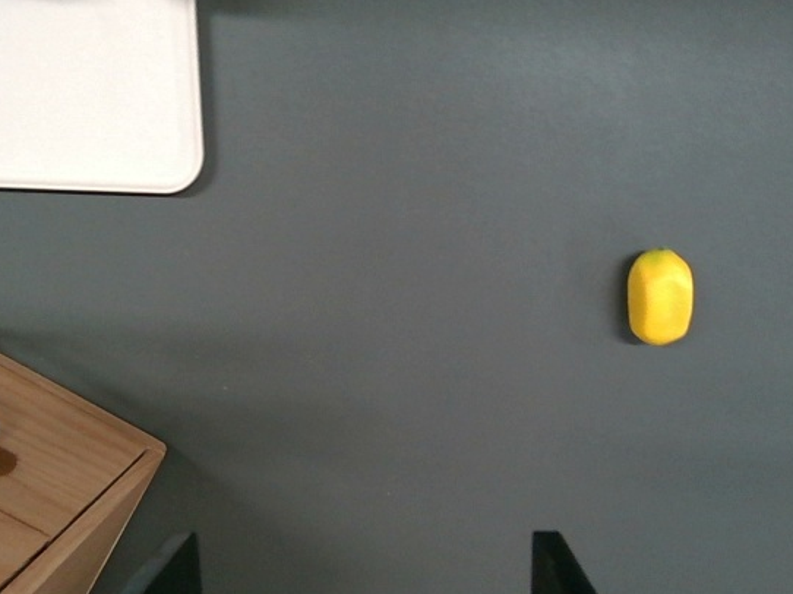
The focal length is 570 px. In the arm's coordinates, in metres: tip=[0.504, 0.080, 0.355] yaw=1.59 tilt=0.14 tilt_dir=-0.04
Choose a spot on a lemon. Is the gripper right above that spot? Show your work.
Lemon: pixel (659, 275)
Where the gripper would land: (388, 300)
Gap right in the picture: about 0.221 m
Gap up in the picture: about 0.024 m
Picture right, in the arm's axes = (cos(yaw), sin(yaw)) = (cos(1.59), sin(1.59)) = (-0.019, 1.000)
Picture up, in the arm's axes = (-sin(yaw), cos(yaw)) = (-1.000, -0.019)
Move = gap right * picture right + gap up * picture up = 0.221 * (-0.019, 1.000) + 0.024 * (-1.000, -0.019) = (-0.028, 0.221) m
New position = tip + move = (0.504, 0.080) + (-0.028, 0.221) = (0.476, 0.301) m
Distance to move = sqrt((-0.028)^2 + 0.221^2) = 0.223 m
Lined up (within 0.02 m)? 0.223 >= 0.02, so no
